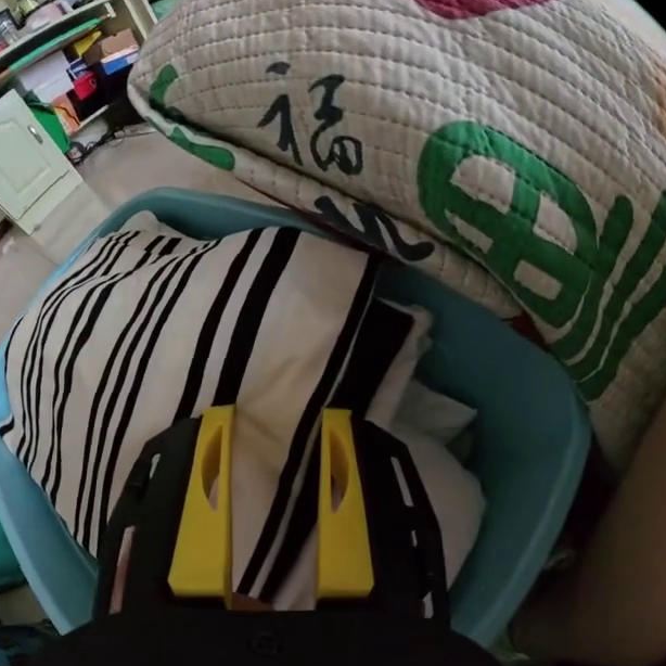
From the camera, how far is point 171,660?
0.026 metres

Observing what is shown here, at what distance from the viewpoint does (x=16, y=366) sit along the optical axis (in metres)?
0.209

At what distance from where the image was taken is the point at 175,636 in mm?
30

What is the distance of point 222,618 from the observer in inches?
1.42

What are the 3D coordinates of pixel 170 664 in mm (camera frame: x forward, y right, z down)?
(25, -25, 54)

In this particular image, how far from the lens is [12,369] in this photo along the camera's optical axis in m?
0.210

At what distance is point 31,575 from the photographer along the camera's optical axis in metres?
0.107

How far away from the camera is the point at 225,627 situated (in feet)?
0.113

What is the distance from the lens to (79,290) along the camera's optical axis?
225mm

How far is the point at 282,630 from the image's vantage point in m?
0.036
